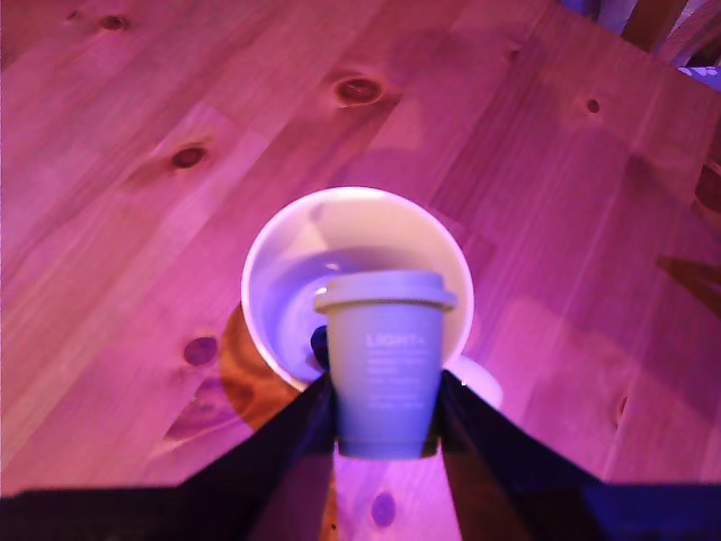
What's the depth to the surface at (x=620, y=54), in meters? Seen from the camera, the surface at (x=620, y=54) lies at a depth of 0.365 m.
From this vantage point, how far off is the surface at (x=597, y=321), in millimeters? The surface at (x=597, y=321) appears at a camera distance of 283 mm.
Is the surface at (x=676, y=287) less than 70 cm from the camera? Yes
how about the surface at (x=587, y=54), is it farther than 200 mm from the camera Yes
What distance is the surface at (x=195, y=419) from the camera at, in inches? The distance between the lens and the surface at (x=195, y=419) is 9.2 in.
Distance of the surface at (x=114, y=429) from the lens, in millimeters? In camera coordinates, the surface at (x=114, y=429) has a depth of 224 mm.
